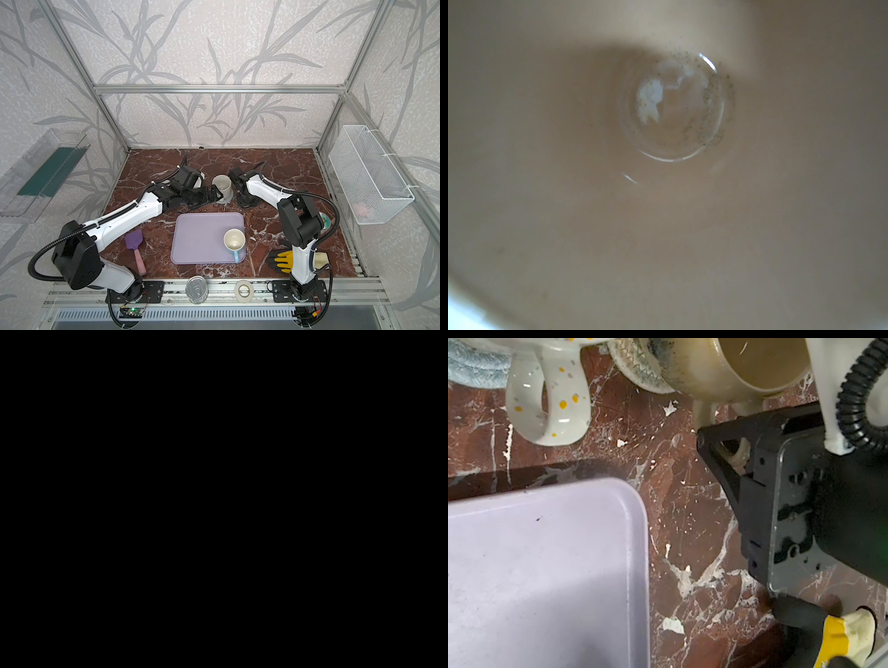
Is pixel (694, 547) or is the cream coaster at (633, 370) the farther one from the camera?
A. the cream coaster at (633, 370) B. pixel (694, 547)
=> B
How far would I have to move to get from pixel (705, 629) to the cream coaster at (633, 370) in a straight line?
A. 0.21 meters B. 0.05 meters C. 0.10 meters
=> A
Report the depth value at pixel (544, 512).
A. 0.15 meters B. 0.25 meters
=> B
